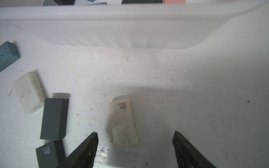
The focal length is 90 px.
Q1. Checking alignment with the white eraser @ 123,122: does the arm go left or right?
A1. Left

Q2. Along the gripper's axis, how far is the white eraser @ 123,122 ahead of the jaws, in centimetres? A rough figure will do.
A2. ~1 cm

